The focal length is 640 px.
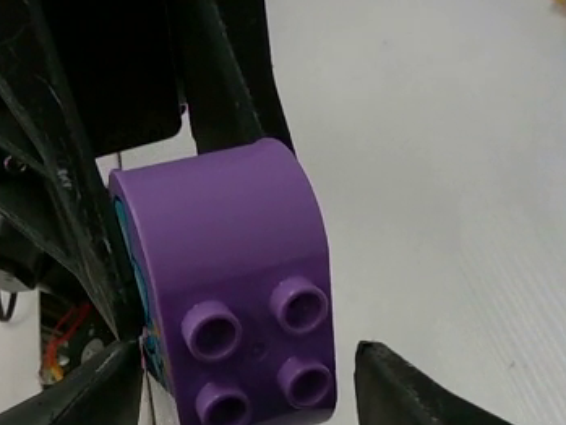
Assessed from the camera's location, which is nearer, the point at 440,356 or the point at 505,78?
the point at 440,356

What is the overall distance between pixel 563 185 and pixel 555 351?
0.332ft

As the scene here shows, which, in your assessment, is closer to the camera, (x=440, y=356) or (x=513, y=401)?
(x=513, y=401)

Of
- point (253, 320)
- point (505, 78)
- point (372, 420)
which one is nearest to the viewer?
point (253, 320)

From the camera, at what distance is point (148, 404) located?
49.9cm

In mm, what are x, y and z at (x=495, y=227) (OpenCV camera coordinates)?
(130, 10, 400)

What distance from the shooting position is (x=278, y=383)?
11.2 centimetres

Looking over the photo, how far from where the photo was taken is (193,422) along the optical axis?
0.110 metres

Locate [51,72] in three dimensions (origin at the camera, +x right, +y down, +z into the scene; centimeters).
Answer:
(-4.7, -2.8, 12.8)

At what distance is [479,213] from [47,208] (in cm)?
31.0

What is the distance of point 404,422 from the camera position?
0.327 ft

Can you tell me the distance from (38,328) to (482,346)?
1.470ft

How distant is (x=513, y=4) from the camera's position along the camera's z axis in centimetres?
47.2

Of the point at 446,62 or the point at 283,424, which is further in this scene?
the point at 446,62

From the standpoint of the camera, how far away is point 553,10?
449 mm

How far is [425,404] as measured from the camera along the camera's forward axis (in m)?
0.100

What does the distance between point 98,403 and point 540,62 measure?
40.7cm

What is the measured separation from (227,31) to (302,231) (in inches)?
2.28

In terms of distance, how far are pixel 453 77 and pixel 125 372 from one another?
398 millimetres

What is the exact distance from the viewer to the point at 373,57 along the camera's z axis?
529 mm

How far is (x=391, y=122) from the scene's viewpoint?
0.486m

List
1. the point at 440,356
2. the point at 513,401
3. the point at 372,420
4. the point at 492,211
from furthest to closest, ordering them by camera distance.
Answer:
1. the point at 492,211
2. the point at 440,356
3. the point at 513,401
4. the point at 372,420

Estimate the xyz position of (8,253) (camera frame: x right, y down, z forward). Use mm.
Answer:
(-219, 33, 497)
